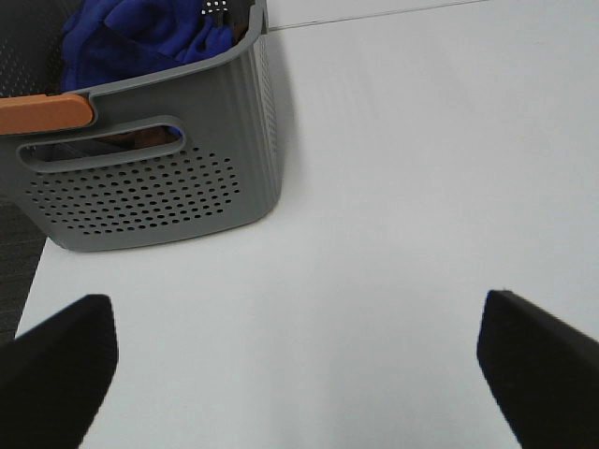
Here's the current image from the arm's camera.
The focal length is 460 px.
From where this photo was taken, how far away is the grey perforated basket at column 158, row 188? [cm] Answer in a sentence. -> The grey perforated basket at column 158, row 188 has a depth from the camera of 38.6 cm.
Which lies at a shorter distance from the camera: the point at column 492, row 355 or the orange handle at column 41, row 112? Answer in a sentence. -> Looking at the point at column 492, row 355 and the orange handle at column 41, row 112, the camera sits closer to the point at column 492, row 355.
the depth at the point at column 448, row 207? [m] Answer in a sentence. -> The camera is separated from the point at column 448, row 207 by 0.451 m.
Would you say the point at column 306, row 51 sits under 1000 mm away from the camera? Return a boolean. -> true
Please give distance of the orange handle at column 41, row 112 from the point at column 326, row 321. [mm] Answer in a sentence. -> The straight-line distance between the orange handle at column 41, row 112 and the point at column 326, row 321 is 261 mm.
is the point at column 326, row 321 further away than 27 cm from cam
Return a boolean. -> true
